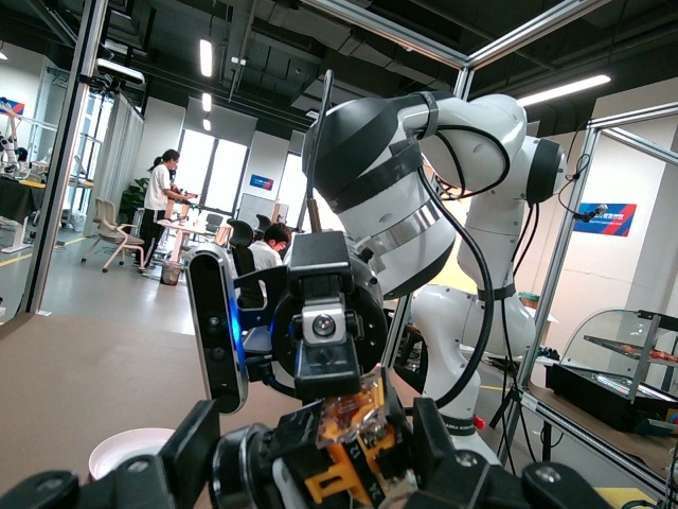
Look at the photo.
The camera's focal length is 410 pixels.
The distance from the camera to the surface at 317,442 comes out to 12.6 cm.
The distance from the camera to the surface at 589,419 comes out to 155.5 cm.
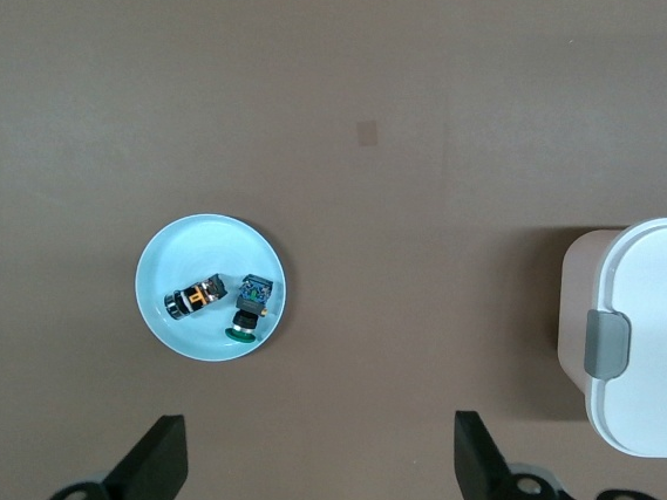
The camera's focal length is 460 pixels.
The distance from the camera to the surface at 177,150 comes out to 56.2 cm.
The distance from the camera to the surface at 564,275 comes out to 53.9 cm.
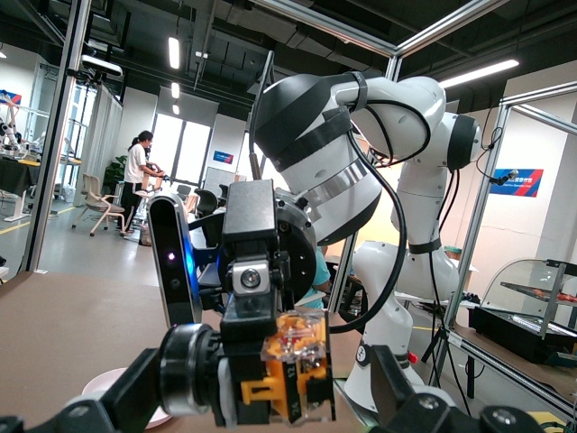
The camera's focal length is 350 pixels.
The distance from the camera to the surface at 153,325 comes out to 98.7 cm.
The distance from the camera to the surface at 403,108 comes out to 50.6 cm.
